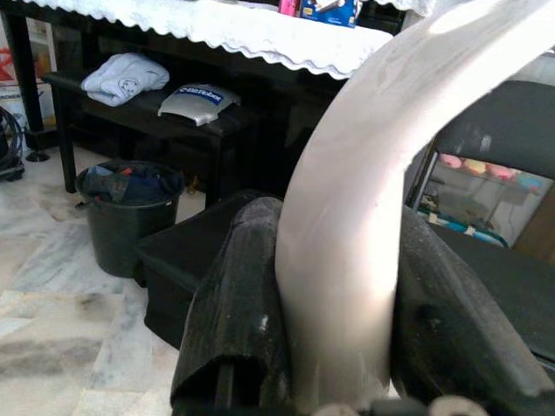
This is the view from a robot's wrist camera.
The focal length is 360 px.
i need the depth for the dark wooden bench near (175, 120)
Use a full sentence.
The range from the camera to the dark wooden bench near (175, 120) is 93.3 centimeters.
Could you figure out which of the spot at pixel (411, 34) and the spot at pixel (236, 27) is farther away? Use a full sentence.
For the spot at pixel (411, 34) versus the spot at pixel (236, 27), the deeper object is the spot at pixel (236, 27).
What distance separates the spot at pixel (30, 356) from the camera? Use a full sentence.
The camera depth at the spot at pixel (30, 356) is 78.1 centimeters.
How far does the spot at pixel (201, 45) lie from the point of view of this shot? Use a full sentence.
The z-distance from the camera to the spot at pixel (201, 45) is 92.4 centimeters.
Between the dark wooden bench near (175, 120) and the spot at pixel (30, 356), what's the distance? Use a full sentence.
The straight-line distance between the dark wooden bench near (175, 120) and the spot at pixel (30, 356) is 63.9 centimeters.
Pick the farther one: the spot at pixel (126, 249) or the spot at pixel (30, 224). Use a full sentence.
Comparing the spot at pixel (30, 224) and the spot at pixel (126, 249), the more distant object is the spot at pixel (30, 224).
